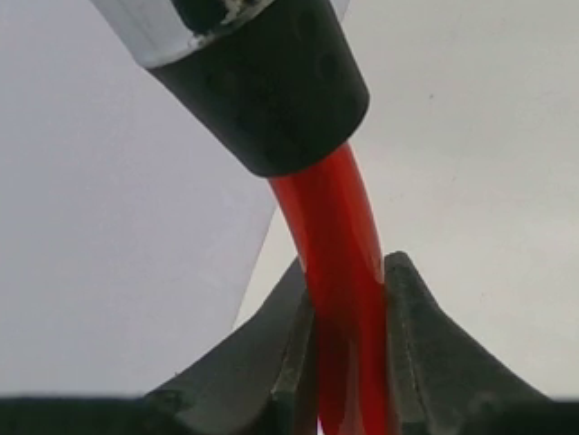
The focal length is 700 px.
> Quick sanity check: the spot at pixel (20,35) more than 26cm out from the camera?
Yes
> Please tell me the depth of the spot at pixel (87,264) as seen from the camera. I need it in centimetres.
56.7
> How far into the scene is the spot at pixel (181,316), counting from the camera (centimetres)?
61.2
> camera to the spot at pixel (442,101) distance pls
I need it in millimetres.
487
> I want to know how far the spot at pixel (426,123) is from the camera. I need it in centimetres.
49.6
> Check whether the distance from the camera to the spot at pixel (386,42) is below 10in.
No
